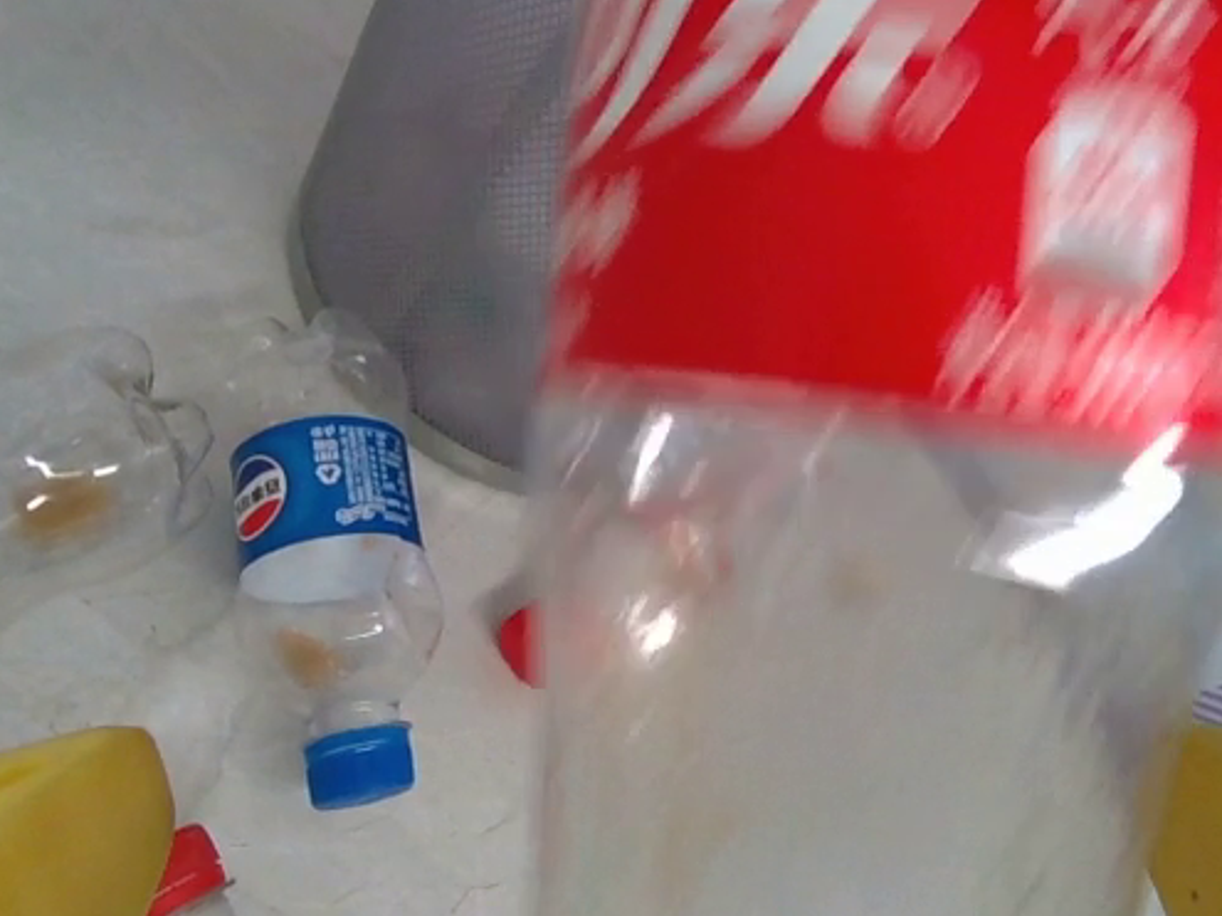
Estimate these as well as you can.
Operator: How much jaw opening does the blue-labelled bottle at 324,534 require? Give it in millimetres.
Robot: 54 millimetres
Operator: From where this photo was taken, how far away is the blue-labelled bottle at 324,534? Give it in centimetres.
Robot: 29 centimetres
